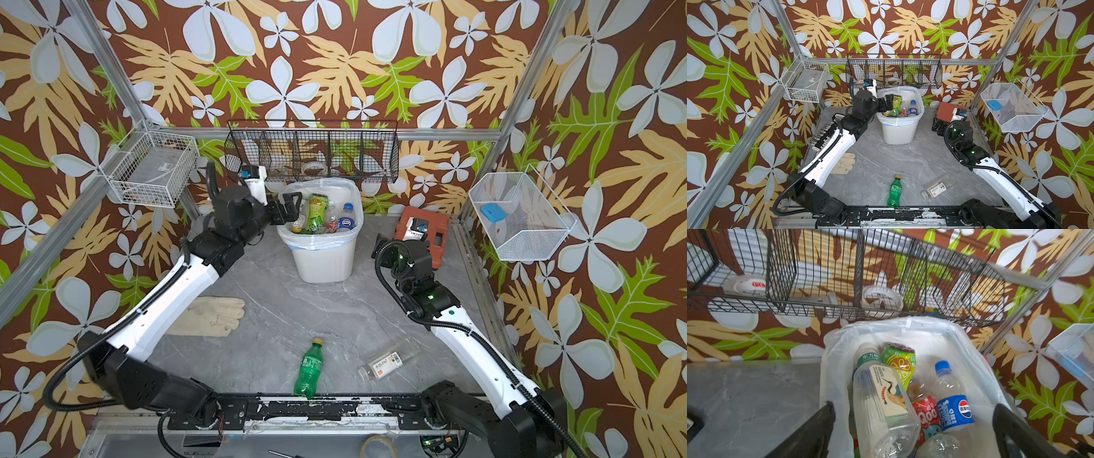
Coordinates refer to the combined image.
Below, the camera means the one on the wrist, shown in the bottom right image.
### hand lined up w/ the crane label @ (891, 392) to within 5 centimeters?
No.

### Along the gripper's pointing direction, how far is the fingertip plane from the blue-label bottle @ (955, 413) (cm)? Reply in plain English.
Along the gripper's pointing direction, the blue-label bottle @ (955, 413) lies ahead of the fingertips by 11.0 centimeters.

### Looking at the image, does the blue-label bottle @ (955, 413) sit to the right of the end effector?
Yes.

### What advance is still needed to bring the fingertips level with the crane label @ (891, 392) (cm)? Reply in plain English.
The forward distance from the fingertips along the approach axis to the crane label @ (891, 392) is 6.9 centimeters.

